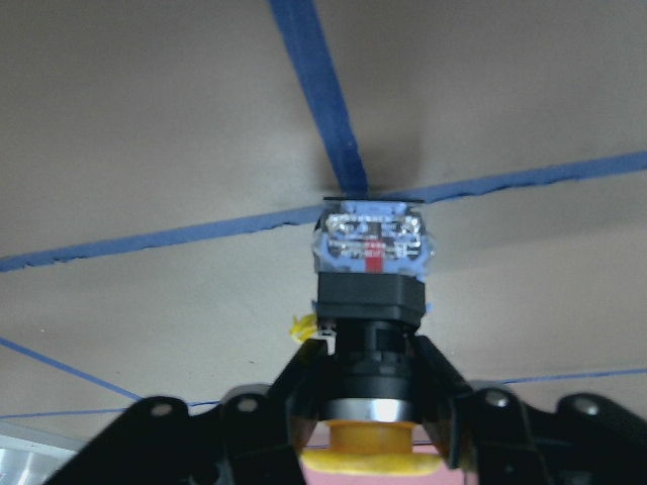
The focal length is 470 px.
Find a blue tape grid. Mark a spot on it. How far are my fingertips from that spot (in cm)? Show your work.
Where the fingertips would meet: pixel (365, 355), depth: about 15.9 cm
Blue tape grid: pixel (297, 19), depth: about 11.4 cm
Forward = object depth - fingertip depth = 11.4 - 15.9 = -4.5 cm
Right of the fingertips: about -2.0 cm
Down from the fingertips: about -9.2 cm
Total distance = sqrt(forward^2 + right^2 + down^2) = sqrt((-4.5)^2 + (-2.0)^2 + (-9.2)^2) = 10.4 cm
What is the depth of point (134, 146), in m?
0.149
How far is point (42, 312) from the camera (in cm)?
25.6
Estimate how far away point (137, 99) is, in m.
0.134
